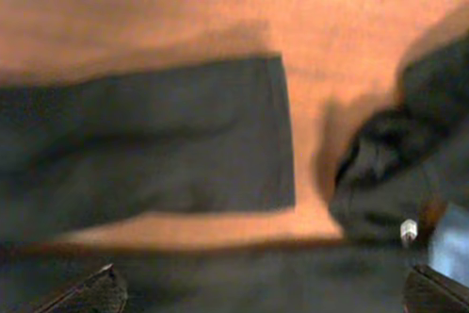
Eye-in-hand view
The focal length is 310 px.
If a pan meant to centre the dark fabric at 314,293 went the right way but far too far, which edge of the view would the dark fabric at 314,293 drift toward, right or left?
left
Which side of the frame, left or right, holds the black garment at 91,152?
left
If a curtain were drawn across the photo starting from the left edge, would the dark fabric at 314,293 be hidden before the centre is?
no
